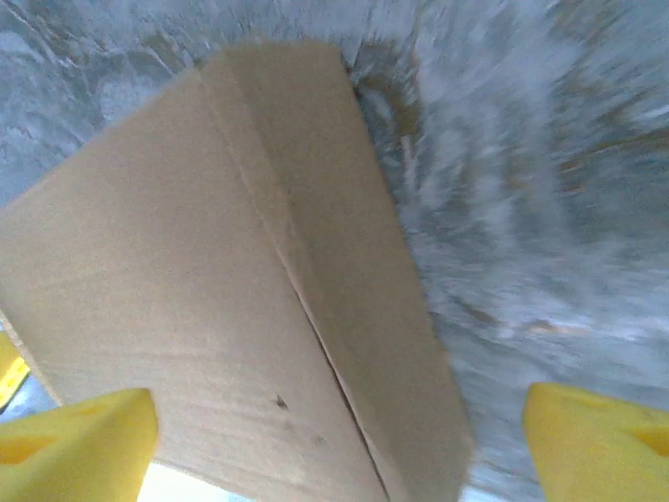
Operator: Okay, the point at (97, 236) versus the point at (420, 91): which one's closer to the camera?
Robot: The point at (420, 91), it seems.
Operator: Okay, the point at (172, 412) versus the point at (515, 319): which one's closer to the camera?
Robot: The point at (515, 319), it seems.
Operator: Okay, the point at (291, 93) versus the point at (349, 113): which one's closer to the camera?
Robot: The point at (291, 93), it seems.
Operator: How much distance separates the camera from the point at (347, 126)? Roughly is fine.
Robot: Close to 12 cm.
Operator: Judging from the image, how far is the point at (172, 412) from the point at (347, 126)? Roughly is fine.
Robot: About 15 cm.
